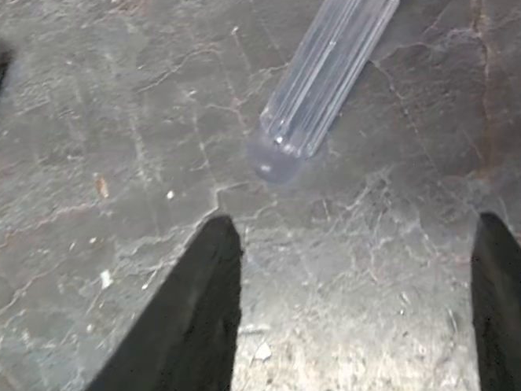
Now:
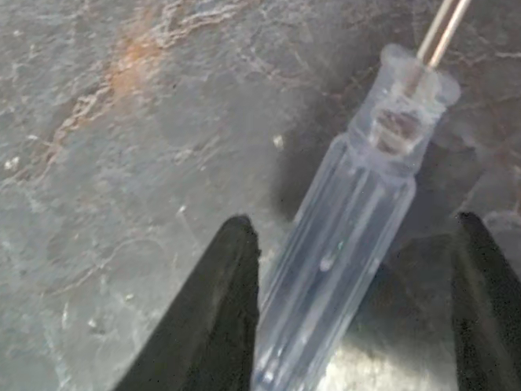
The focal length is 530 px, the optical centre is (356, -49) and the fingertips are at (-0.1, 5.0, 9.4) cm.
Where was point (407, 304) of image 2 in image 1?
[391, 95]
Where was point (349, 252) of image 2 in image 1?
[350, 47]
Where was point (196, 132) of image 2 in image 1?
out of view
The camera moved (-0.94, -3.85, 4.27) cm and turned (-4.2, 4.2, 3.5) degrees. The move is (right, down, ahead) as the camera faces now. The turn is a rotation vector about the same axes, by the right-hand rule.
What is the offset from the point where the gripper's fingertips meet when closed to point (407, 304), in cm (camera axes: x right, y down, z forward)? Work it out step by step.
Same point in image 1: (391, 95)
Lens distortion: small
Without the rotation = (391, 95) rotated by (4.2, -4.2, -3.5) degrees = (359, 53)
Disparity in y = 53 - 304 = -251 px
Pixels from centre = 53 - (-49) = 102 px
Depth = (focal length * move down - pixels from centre * move ahead) / disparity = (530 * (-3.85) - 102 * 4.27) / (-251) = (-2040.5 - 435.54) / (-251) = -2476.04 / (-251) = 9.9 cm
Right of the camera ~ 1.0 cm
Down from the camera ~ 6.2 cm
Offset = (right, down, depth) - fingertips = (1.0, 6.2, 9.9) - (-0.1, 5.0, 9.4) = (1.1, 1.2, 0.5) cm
Between the fingers? maybe
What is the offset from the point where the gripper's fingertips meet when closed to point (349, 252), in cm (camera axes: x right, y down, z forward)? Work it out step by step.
Same point in image 1: (350, 47)
Lens distortion: small
Without the rotation = (350, 47) rotated by (4.2, -4.2, -3.5) degrees = (316, 9)
Disparity in y = 9 - 252 = -243 px
Pixels from centre = 9 - (-49) = 58 px
Depth = (focal length * move down - pixels from centre * move ahead) / disparity = (530 * (-3.85) - 58 * 4.27) / (-243) = (-2040.5 - 247.66) / (-243) = -2288.16 / (-243) = 9.4 cm
Right of the camera ~ -0.1 cm
Down from the camera ~ 5.0 cm
Offset = (right, down, depth) - fingertips = (-0.1, 5.0, 9.4) - (-0.1, 5.0, 9.4) = (0.0, 0.0, 0.0) cm
Between the fingers? yes
